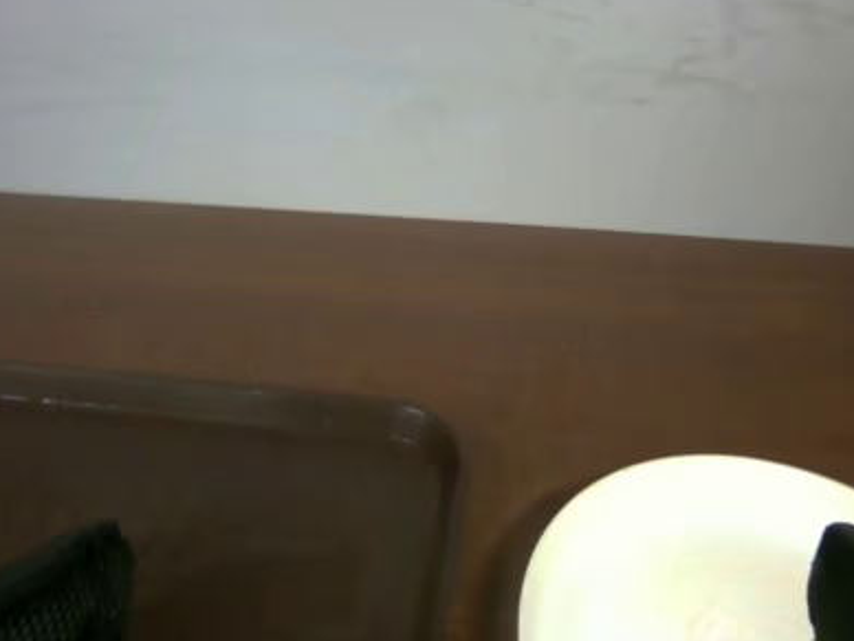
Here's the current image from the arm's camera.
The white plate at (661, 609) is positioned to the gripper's right.
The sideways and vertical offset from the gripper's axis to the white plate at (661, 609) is 3 in right and 6 in down.
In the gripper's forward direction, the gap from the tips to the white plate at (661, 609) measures 5 in.
